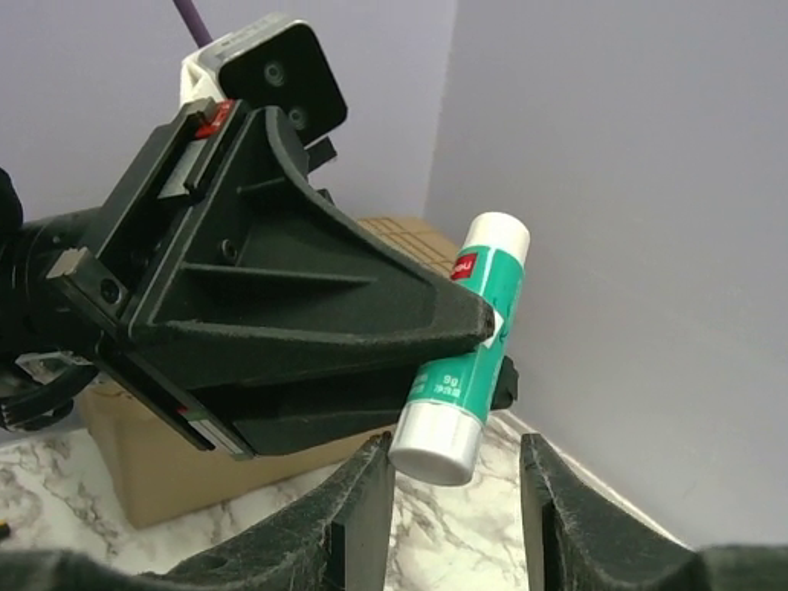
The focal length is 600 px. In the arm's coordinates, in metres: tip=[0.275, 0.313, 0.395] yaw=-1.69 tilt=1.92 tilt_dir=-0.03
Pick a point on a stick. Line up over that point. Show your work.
Stick: pixel (465, 355)
Where the gripper would land: (460, 449)
Error right in the picture ≈ -0.004 m
Error up in the picture ≈ 0.002 m
Picture right, in the arm's axes = (cos(yaw), sin(yaw)) = (cos(-1.69), sin(-1.69)) = (-0.119, -0.993)
Picture up, in the arm's axes = (-sin(yaw), cos(yaw)) = (0.993, -0.119)
Move = error right * picture right + error up * picture up = -0.004 * (-0.119, -0.993) + 0.002 * (0.993, -0.119) = (0.002, 0.004) m
Target = tip + move = (0.275, 0.313) + (0.002, 0.004) = (0.277, 0.317) m
Distance to move = sqrt(0.002^2 + 0.004^2) = 0.004 m
Lined up already (within 0.02 m)? 0.004 < 0.02, so yes
